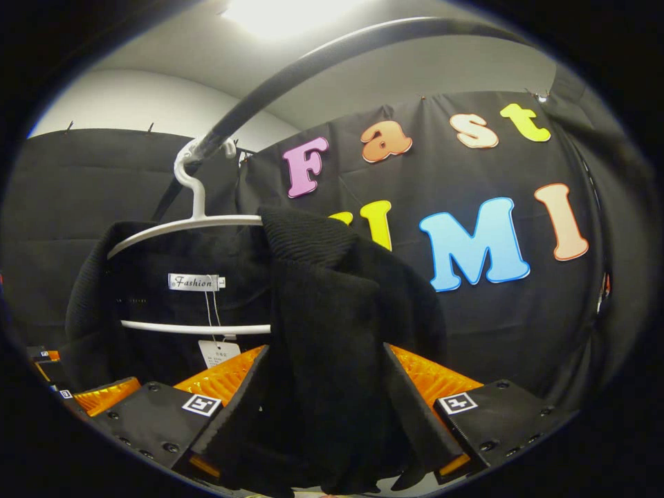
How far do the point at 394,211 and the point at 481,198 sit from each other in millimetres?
317

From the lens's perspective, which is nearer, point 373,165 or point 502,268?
point 502,268

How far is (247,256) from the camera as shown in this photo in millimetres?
177

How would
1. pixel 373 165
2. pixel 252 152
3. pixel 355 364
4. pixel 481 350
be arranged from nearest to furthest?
1. pixel 355 364
2. pixel 481 350
3. pixel 373 165
4. pixel 252 152

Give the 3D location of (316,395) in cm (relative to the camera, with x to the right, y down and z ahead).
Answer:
(-1.0, 11.0, 11.6)

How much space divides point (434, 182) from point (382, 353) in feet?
2.39

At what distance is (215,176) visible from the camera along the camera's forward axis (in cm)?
102.8

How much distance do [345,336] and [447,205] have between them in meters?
0.68

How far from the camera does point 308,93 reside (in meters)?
1.80

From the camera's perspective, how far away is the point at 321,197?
924 millimetres

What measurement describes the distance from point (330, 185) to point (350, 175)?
9.6 centimetres

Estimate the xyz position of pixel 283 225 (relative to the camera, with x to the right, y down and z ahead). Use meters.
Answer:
(-0.033, -0.018, 0.150)

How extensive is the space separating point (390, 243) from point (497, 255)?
366 mm

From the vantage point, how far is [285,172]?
1.05m

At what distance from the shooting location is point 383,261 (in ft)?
0.54

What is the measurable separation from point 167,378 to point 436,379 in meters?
0.23

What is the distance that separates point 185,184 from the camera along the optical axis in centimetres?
15.0

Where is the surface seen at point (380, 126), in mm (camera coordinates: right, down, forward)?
(224, -634, 850)

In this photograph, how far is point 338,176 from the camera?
90.7 cm

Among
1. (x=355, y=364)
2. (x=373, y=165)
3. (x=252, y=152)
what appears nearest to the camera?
(x=355, y=364)

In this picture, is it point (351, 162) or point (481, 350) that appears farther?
point (351, 162)

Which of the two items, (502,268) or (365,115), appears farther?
(365,115)

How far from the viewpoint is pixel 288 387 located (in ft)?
0.41
